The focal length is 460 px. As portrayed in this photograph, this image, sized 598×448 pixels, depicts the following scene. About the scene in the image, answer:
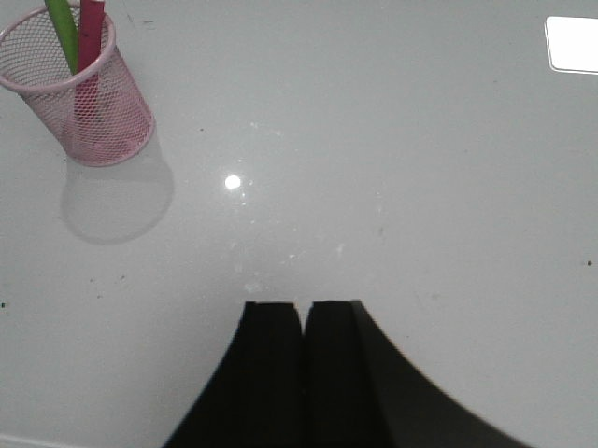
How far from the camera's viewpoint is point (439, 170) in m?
0.380

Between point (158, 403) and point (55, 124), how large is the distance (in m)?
0.219

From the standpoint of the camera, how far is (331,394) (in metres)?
0.084

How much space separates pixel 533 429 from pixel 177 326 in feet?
0.795

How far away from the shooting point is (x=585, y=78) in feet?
1.367

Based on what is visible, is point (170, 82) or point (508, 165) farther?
point (170, 82)

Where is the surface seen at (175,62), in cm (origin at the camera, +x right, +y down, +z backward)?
(-11.9, -14.9, -45.5)

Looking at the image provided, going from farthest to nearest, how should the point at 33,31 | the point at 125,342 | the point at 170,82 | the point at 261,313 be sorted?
the point at 170,82 → the point at 33,31 → the point at 125,342 → the point at 261,313

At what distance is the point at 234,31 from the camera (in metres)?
0.470

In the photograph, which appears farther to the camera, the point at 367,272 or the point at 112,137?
the point at 112,137

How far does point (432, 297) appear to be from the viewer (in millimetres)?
330

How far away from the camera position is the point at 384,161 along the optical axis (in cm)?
38.7

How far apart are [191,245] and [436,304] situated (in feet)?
0.621

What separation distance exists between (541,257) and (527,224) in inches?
1.07

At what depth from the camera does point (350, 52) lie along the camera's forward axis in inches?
17.61

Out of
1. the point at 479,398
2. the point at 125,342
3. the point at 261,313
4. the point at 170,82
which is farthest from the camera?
the point at 170,82

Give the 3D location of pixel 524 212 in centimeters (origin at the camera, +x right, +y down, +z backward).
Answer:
(17.6, -0.1, -35.8)

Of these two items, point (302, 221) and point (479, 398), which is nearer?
point (479, 398)

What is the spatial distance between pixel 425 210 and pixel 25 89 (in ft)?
0.983

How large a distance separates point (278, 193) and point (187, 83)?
0.153 metres

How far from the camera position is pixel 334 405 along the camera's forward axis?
0.267ft

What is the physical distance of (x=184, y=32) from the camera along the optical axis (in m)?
0.473

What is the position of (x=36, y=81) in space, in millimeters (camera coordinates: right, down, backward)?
(-204, -104, -365)
